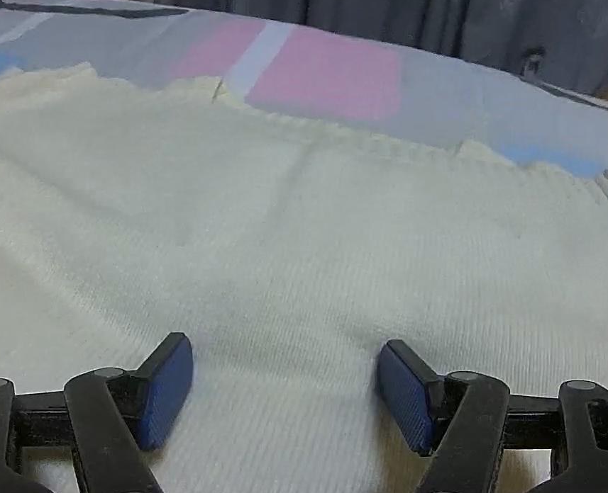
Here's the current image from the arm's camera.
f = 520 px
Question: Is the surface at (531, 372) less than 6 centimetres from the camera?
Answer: no

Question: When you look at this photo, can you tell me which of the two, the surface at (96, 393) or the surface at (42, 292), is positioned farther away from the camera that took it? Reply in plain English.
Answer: the surface at (42, 292)

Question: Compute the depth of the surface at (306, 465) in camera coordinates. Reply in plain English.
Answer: Roughly 11.1 centimetres from the viewpoint.

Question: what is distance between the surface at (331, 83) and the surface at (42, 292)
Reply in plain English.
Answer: Straight line: 23.0 centimetres.

